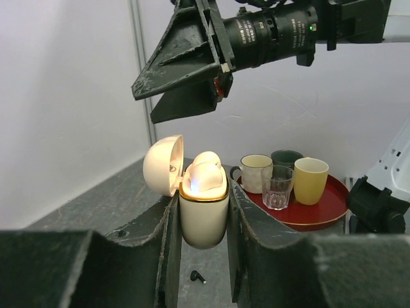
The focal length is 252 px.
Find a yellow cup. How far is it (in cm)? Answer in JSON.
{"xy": [311, 181], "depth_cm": 60.4}
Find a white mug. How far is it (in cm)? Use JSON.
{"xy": [255, 173], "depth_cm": 66.9}
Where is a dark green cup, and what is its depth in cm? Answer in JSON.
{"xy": [287, 157], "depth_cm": 71.4}
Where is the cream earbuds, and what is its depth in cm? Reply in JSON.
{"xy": [205, 172], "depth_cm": 11.1}
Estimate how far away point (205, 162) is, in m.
0.12
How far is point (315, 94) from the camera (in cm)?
72.0
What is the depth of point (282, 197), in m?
0.62
